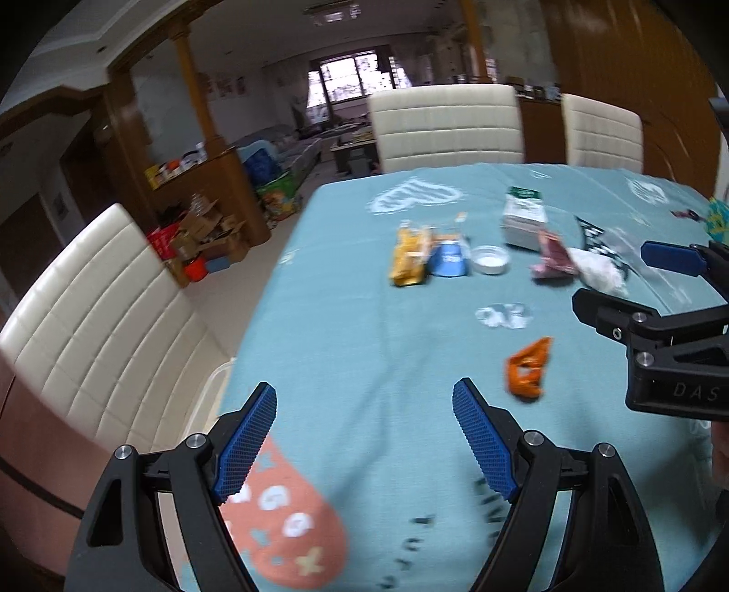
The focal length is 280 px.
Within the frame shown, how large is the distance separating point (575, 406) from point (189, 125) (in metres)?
2.863

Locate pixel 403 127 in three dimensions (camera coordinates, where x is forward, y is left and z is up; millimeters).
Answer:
(587, -97, 454)

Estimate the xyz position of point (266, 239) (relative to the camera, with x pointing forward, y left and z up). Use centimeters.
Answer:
(226.3, 84.7, 60.1)

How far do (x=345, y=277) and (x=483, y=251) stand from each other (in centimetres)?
16.0

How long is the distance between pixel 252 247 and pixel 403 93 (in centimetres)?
200.6

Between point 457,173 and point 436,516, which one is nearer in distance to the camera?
point 436,516

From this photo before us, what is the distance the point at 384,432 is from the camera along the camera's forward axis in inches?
7.05

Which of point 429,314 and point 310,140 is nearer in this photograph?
point 429,314

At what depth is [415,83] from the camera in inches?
158.73

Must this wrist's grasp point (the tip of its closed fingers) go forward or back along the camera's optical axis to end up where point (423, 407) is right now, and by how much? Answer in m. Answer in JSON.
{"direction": "forward", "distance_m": 0.056}

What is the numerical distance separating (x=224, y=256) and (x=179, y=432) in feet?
6.216

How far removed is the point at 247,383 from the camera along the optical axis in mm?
235

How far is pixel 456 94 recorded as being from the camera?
1.720 ft

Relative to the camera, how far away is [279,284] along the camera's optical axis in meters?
0.339

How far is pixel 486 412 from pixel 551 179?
0.571m

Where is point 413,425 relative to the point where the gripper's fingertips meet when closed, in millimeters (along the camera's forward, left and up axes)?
(48, -34, -45)

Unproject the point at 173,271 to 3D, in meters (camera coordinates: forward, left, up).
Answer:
(1.961, 1.628, 0.325)

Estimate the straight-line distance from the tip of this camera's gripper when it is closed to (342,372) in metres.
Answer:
0.097

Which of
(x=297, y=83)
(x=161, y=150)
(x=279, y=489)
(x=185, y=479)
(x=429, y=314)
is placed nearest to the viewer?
(x=185, y=479)

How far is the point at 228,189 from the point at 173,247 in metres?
0.672

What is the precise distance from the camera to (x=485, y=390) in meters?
0.184

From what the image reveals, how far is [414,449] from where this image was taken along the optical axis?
16.5 cm

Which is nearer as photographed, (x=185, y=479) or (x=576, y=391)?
(x=185, y=479)

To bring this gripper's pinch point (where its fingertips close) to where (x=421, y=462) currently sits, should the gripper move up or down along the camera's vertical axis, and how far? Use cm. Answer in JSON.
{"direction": "down", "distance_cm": 6.3}

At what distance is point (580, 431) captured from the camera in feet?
0.453

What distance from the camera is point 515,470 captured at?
0.196 ft

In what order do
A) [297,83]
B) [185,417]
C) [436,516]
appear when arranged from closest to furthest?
[436,516] < [185,417] < [297,83]
